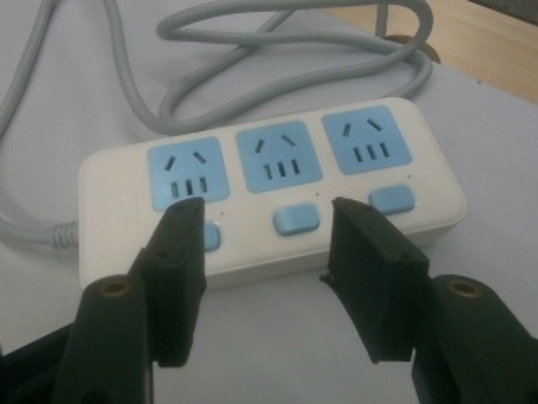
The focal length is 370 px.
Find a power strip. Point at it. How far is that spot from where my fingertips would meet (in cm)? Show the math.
Where the fingertips would meet: at (265, 223), depth ≈ 11.2 cm
Power strip: at (268, 169), depth ≈ 16.5 cm
Forward = object depth - fingertip depth = 16.5 - 11.2 = 5.3 cm
Right of the fingertips ≈ 0.5 cm
Down from the fingertips ≈ -2.1 cm
Distance = √(forward² + right² + down²) = √(5.3² + 0.5² + (-2.1)²) = 5.7 cm
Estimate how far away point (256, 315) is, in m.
0.167
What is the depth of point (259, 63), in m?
0.233
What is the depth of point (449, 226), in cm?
15.3
